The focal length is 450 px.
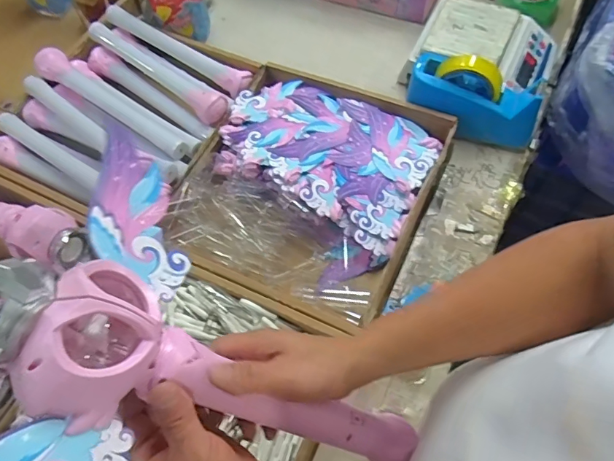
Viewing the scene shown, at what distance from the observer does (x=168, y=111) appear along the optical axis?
0.777 metres

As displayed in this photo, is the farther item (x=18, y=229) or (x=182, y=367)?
(x=18, y=229)

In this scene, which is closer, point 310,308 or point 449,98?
point 310,308

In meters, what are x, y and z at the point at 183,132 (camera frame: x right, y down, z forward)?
(-0.208, -0.165, 0.753)

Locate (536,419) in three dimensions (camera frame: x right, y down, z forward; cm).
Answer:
(13.1, 10.8, 25.6)

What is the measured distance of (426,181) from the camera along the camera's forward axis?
0.654 meters

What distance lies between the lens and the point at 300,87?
0.756m

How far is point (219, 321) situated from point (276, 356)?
0.918ft

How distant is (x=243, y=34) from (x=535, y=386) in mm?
865

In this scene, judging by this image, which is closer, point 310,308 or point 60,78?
point 310,308

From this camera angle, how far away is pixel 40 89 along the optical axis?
747mm

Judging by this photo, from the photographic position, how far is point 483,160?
720mm

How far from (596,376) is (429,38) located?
0.652m

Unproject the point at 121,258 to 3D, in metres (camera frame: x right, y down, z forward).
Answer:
(-0.143, 0.022, 0.346)

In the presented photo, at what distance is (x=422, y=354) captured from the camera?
349 millimetres

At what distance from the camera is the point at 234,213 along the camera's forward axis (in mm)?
654

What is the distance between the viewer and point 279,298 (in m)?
0.584

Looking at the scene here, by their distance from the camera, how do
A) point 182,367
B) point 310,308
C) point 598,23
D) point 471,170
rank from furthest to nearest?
point 598,23
point 471,170
point 310,308
point 182,367

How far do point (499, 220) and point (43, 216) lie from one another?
0.647 metres

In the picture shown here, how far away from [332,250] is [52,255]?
0.382 meters

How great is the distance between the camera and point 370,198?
646 millimetres

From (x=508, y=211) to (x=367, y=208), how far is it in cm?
21.7

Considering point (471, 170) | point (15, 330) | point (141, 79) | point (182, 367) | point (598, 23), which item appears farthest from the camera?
point (598, 23)
